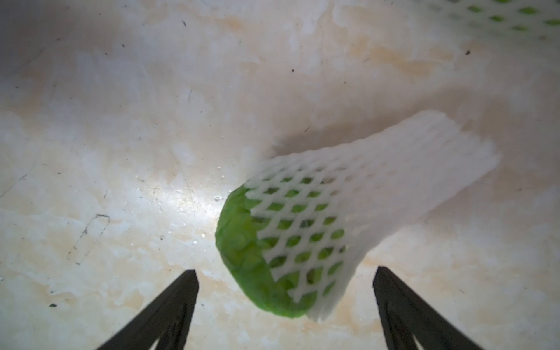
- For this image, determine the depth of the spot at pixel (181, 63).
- 0.130 m
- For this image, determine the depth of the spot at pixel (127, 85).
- 0.135 m
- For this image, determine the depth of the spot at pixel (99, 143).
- 0.145 m
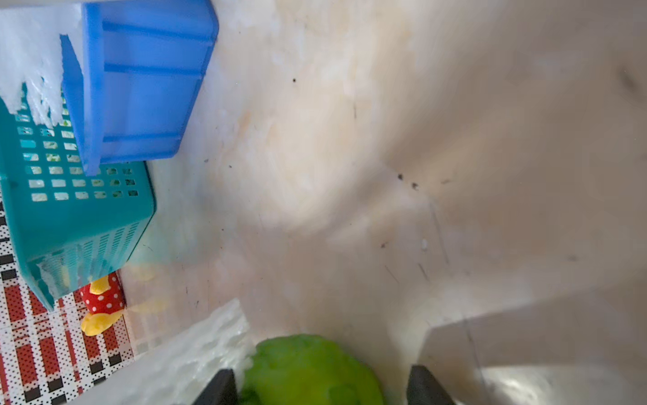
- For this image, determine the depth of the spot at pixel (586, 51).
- 0.063 m
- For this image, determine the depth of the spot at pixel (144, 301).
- 0.440 m
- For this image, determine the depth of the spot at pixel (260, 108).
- 0.149 m
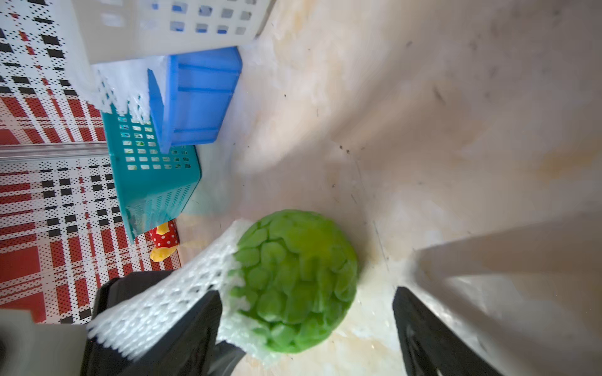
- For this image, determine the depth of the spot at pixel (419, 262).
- 0.101 m
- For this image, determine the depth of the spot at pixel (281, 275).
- 0.099 m
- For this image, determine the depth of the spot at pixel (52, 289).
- 0.563 m
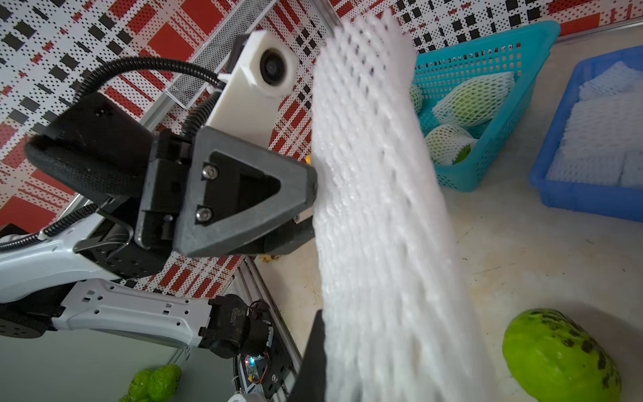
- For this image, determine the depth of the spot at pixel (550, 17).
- 0.439 m
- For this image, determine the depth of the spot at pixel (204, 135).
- 0.120 m
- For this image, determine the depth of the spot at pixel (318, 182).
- 0.093 m
